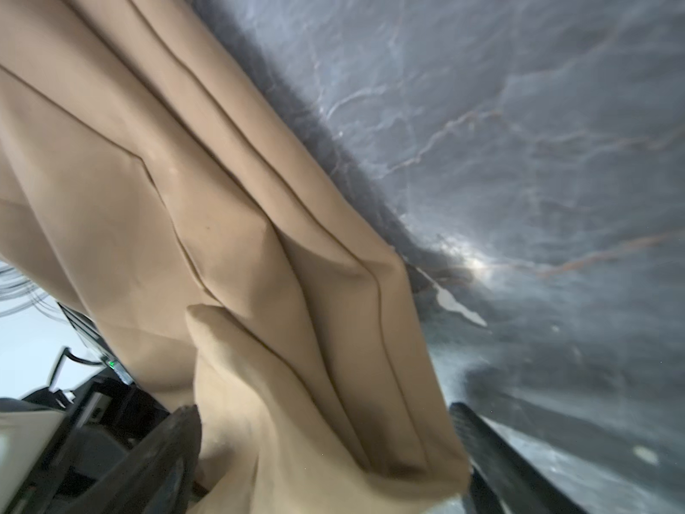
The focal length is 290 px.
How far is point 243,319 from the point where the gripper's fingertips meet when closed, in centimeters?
4.2

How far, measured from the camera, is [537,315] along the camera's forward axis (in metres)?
0.076

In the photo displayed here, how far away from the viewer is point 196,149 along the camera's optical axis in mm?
95

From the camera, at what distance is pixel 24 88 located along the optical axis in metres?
0.106

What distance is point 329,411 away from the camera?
0.332 feet

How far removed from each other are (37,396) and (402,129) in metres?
0.280

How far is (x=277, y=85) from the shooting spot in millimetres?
85

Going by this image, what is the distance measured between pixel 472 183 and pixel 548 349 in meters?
0.046

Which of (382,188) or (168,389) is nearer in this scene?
(382,188)

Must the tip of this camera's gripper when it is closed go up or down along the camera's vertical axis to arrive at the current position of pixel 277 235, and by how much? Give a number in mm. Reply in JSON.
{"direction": "up", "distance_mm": 57}

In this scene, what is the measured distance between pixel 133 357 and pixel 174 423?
11.6 centimetres

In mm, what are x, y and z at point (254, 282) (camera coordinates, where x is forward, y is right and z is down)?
(96, -30, 8)

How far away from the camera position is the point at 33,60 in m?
0.097

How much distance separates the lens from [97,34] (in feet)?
0.303

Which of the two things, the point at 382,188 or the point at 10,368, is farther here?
the point at 10,368

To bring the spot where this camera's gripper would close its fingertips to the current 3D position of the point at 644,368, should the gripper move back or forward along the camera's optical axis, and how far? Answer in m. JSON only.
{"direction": "back", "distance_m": 0.026}

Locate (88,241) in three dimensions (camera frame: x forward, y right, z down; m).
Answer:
(0.134, -0.126, -0.007)

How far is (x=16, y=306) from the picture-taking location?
1.712 ft

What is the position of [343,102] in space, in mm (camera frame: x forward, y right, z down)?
(78, 0, -39)

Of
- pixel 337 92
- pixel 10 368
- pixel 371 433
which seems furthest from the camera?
pixel 10 368

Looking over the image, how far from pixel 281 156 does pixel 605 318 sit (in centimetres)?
9.0

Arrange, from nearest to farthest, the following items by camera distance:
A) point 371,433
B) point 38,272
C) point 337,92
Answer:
1. point 337,92
2. point 371,433
3. point 38,272

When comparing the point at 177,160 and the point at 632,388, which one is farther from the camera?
the point at 177,160

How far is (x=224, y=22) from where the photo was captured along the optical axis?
0.274ft

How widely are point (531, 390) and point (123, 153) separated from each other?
16.2 cm

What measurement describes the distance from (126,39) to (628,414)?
0.174 meters

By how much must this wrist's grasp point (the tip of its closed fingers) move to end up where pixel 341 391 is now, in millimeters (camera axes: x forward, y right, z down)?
(8, 5, -6)
